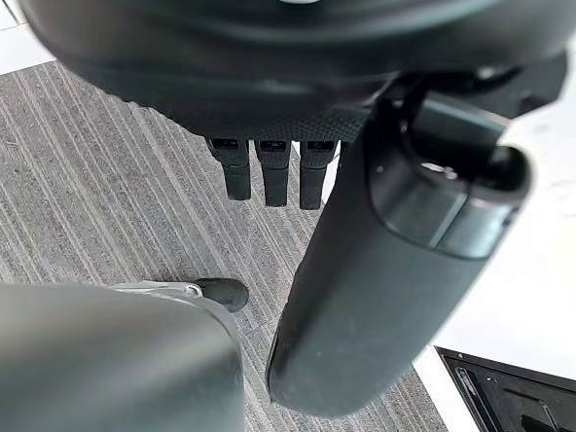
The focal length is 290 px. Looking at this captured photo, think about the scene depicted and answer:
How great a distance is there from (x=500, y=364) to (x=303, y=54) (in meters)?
0.58

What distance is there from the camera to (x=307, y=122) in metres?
0.08

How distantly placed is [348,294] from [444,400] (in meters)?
0.76

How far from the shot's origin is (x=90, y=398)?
2.49 inches

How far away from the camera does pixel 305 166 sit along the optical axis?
14.4 centimetres

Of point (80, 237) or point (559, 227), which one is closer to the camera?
point (559, 227)

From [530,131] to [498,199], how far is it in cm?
32.6

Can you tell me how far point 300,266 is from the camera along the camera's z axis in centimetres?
6.0

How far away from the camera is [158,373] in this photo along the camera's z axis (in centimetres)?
7.8

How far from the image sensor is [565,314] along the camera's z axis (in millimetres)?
320

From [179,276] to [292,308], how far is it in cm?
55.1

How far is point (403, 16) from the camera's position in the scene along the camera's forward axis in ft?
0.13

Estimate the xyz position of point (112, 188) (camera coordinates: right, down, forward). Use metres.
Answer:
(-0.336, -0.053, 0.571)

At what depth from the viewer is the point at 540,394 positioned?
1.295ft

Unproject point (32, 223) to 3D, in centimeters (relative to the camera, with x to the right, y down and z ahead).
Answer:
(-44.8, 1.3, 52.1)

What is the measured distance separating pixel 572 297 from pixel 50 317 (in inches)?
17.61

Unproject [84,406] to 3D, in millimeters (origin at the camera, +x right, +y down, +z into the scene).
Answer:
(-44, 41, 62)

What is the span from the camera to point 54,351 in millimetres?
64

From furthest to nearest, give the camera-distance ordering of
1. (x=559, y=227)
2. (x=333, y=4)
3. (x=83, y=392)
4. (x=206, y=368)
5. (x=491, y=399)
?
(x=491, y=399), (x=559, y=227), (x=206, y=368), (x=83, y=392), (x=333, y=4)

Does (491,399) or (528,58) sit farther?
(491,399)

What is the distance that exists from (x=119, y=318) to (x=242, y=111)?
0.07 m

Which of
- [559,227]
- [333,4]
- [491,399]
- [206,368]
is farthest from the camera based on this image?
[491,399]
